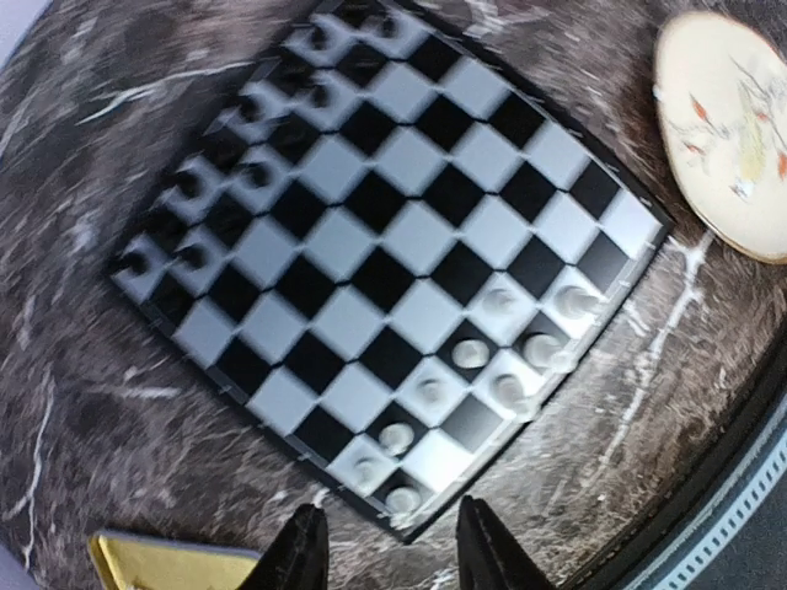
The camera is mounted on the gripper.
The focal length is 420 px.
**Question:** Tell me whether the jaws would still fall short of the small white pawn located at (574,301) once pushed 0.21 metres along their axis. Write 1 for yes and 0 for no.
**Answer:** 0

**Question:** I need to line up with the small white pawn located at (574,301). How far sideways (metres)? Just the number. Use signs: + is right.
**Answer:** +0.110

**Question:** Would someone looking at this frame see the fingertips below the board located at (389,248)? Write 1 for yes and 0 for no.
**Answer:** 1

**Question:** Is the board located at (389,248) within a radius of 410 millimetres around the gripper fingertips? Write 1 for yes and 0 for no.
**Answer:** 1

